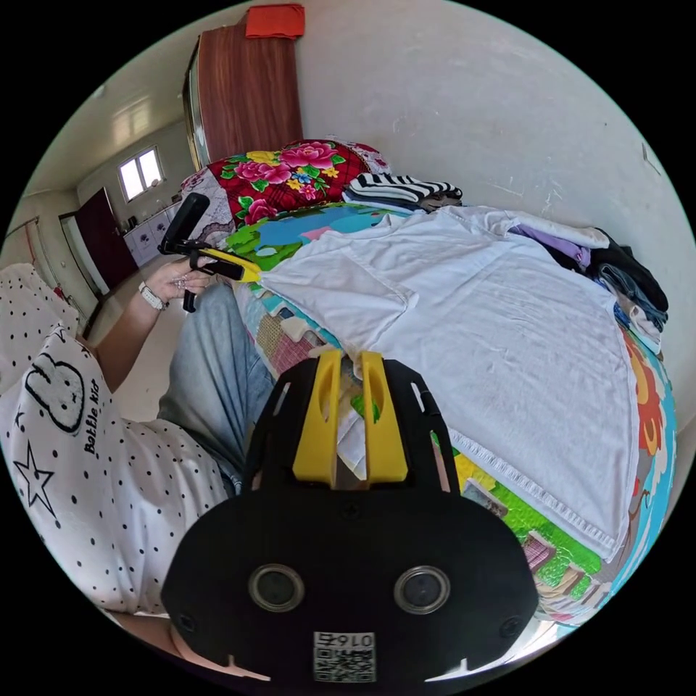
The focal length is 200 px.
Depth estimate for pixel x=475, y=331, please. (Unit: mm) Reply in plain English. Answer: Relative to the camera, pixel x=475, y=331 sits at a depth of 229 millimetres.
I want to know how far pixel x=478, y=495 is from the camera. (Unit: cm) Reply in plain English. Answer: Along the camera's viewing axis, pixel x=478, y=495 is 11.9 centimetres out.
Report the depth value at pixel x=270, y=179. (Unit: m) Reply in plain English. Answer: From the lens, pixel x=270, y=179 is about 0.607 metres away.
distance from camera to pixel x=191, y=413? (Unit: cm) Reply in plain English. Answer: Measured from the camera, pixel x=191, y=413 is 33.6 centimetres away.
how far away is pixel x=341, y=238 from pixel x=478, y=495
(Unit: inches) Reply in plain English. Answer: The Euclidean distance from pixel x=478, y=495 to pixel x=341, y=238 measures 19.9 inches.
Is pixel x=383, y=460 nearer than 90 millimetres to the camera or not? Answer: yes
